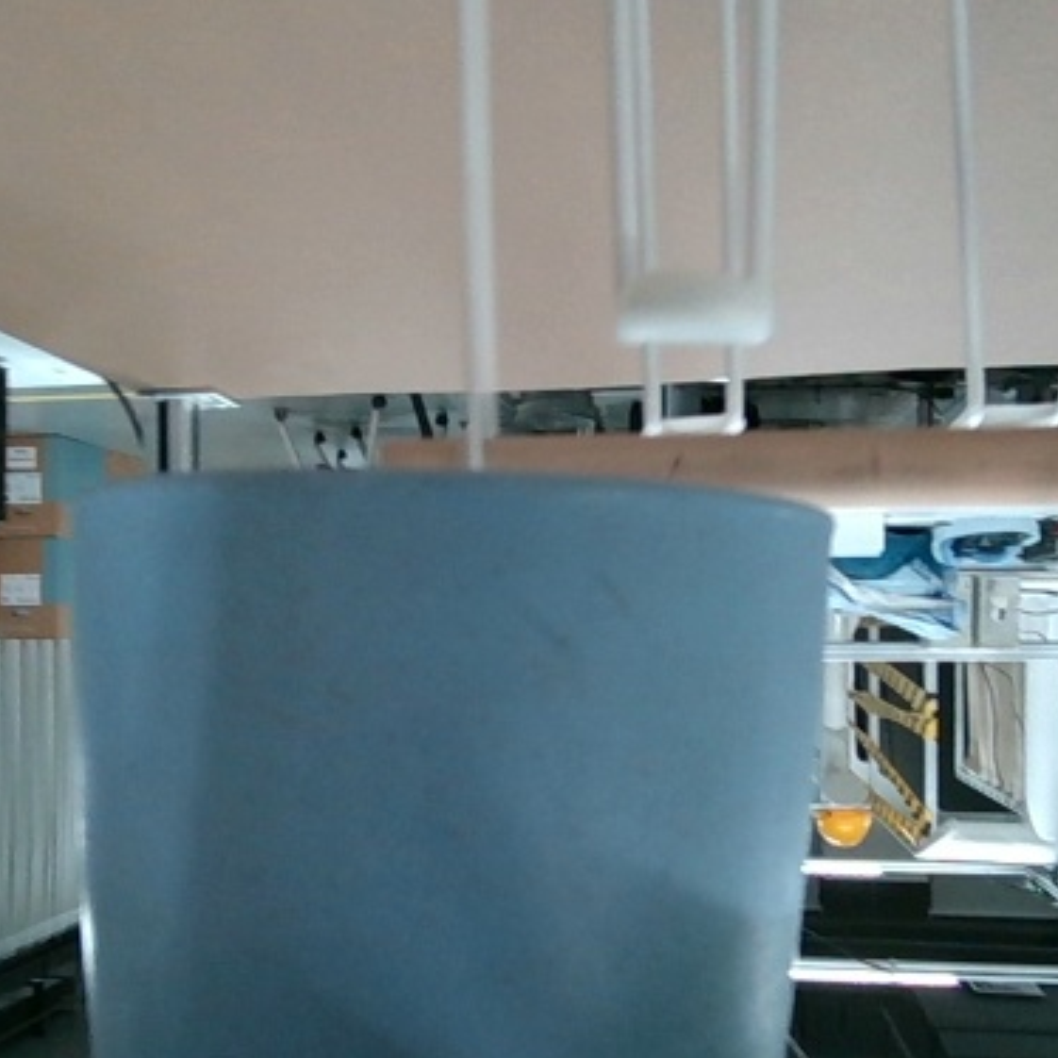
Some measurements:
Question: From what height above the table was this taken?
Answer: 20.2cm

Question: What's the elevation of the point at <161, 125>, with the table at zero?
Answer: 0.0cm

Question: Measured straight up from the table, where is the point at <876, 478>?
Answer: 17.6cm

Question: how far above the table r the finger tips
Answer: 26.5cm

